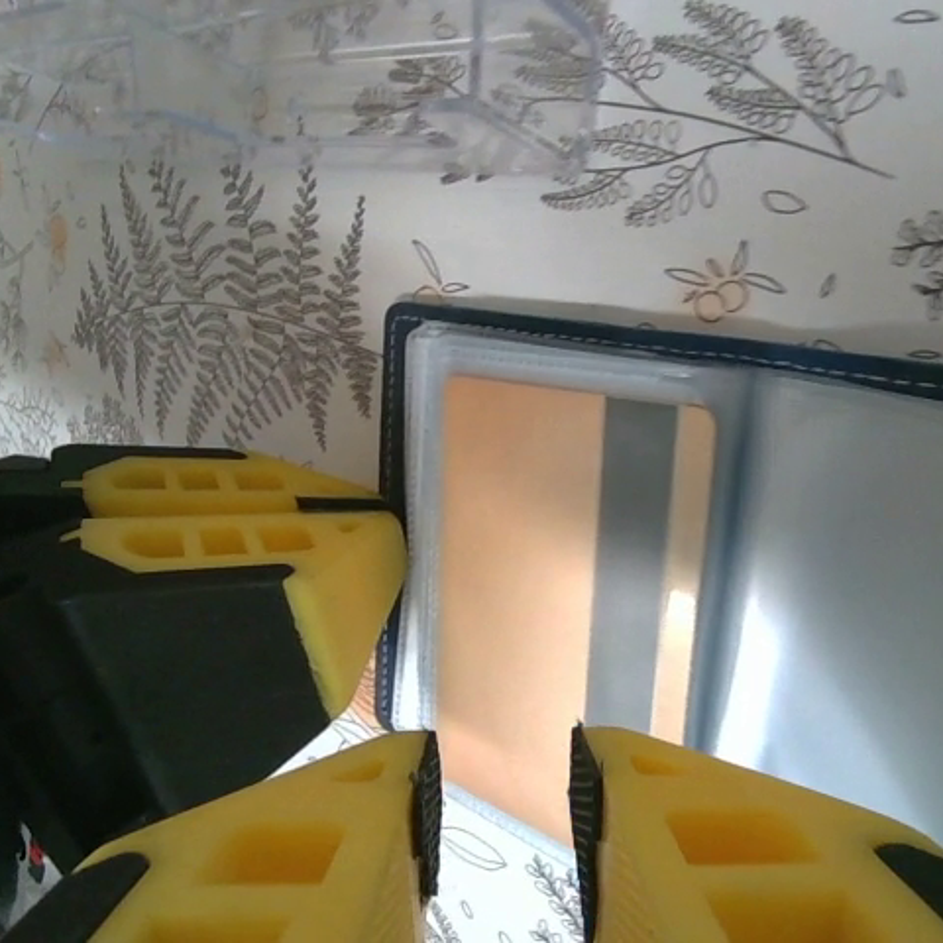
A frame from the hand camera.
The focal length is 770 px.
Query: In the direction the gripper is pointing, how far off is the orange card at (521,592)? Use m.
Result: Roughly 0.059 m ahead of the tips.
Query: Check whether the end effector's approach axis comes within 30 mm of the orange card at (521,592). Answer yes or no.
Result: yes
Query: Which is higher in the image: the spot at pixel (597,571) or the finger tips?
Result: In the image, the spot at pixel (597,571) appears higher than the finger tips.
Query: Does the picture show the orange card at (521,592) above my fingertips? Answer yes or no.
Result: Yes.
